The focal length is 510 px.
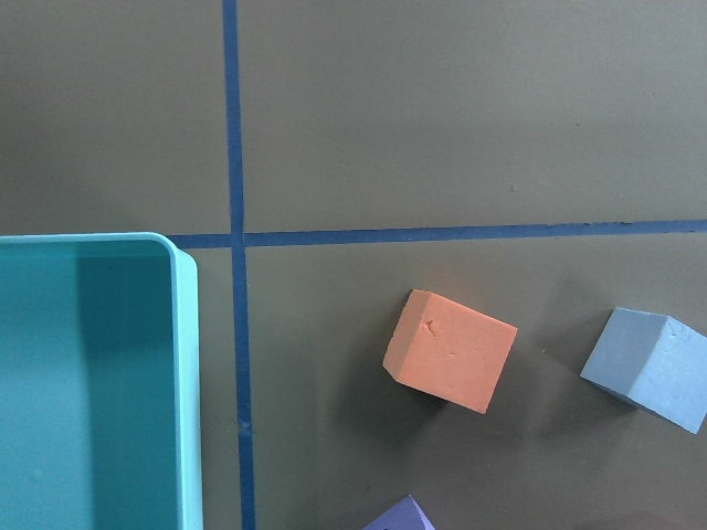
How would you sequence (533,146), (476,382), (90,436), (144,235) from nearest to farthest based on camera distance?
1. (144,235)
2. (476,382)
3. (90,436)
4. (533,146)

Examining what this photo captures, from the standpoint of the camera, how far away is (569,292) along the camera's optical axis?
0.398m

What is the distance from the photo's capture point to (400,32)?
37.7 centimetres

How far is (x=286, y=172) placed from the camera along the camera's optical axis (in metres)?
0.369

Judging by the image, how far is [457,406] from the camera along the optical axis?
1.275 feet

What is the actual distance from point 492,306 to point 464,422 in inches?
3.56

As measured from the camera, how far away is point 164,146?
1.176ft

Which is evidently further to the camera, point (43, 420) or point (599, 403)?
point (599, 403)

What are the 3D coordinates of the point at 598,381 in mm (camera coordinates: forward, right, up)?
(379, 180, -84)

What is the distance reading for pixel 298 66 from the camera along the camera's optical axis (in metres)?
0.369

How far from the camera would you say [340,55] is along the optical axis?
1.220 feet

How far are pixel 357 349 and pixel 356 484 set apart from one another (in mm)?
100

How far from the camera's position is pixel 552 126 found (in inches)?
15.46

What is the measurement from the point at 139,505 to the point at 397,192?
287mm

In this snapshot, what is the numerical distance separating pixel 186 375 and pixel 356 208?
0.539ft

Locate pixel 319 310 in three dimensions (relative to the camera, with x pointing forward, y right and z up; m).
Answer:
(0.374, -0.025, -0.031)

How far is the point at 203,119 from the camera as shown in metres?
0.361

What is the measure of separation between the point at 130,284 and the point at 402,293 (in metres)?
0.192

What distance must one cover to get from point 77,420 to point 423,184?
0.967 feet

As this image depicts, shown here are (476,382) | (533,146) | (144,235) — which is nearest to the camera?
(144,235)

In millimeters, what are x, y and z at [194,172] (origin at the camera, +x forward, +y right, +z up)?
(361, -112, 67)

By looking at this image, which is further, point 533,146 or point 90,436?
point 533,146

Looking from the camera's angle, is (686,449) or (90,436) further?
(686,449)
